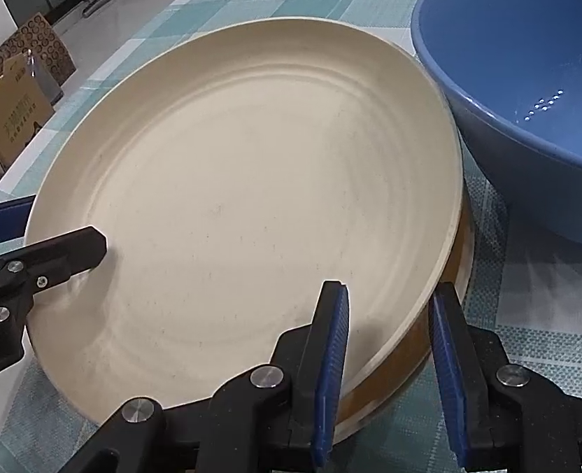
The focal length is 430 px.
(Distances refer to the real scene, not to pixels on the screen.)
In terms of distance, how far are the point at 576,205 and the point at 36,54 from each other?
1884 millimetres

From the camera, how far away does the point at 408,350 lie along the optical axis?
11.4cm

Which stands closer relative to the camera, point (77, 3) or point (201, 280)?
point (201, 280)

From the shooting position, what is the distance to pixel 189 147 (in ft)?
0.681

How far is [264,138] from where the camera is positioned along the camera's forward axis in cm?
19.5

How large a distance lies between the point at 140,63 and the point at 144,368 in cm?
32.3

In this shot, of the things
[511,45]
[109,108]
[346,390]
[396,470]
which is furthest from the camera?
[109,108]

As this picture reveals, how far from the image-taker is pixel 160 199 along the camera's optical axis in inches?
7.81

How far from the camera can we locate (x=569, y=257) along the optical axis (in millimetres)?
155

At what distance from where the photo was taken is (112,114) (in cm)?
21.1

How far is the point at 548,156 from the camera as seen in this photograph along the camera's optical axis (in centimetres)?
9.0

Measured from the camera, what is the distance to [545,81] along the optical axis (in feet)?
0.593

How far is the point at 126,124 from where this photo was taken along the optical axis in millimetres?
216

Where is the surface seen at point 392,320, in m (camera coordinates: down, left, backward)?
(0.027, -0.031, -0.130)

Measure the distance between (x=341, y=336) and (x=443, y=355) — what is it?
26 mm

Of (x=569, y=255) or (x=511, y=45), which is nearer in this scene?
(x=569, y=255)

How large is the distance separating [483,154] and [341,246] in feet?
0.201

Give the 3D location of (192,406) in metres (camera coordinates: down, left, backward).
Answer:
(0.035, 0.022, -0.083)

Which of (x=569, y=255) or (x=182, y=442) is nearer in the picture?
(x=182, y=442)

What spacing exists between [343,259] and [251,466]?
0.332 feet

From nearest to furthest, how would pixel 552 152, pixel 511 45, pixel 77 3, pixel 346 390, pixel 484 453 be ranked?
1. pixel 484 453
2. pixel 552 152
3. pixel 346 390
4. pixel 511 45
5. pixel 77 3

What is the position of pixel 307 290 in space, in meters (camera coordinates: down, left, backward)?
(0.019, -0.006, -0.154)

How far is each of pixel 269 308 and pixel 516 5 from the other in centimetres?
18.3
